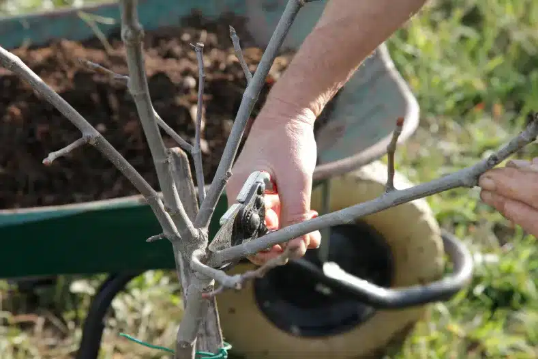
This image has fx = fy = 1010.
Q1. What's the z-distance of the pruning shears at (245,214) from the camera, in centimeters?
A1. 91.9 cm

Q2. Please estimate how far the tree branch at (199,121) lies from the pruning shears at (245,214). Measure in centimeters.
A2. 10.0 cm

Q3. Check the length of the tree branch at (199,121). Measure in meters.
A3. 0.142 m

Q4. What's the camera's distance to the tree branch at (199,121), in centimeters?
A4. 87.9 cm

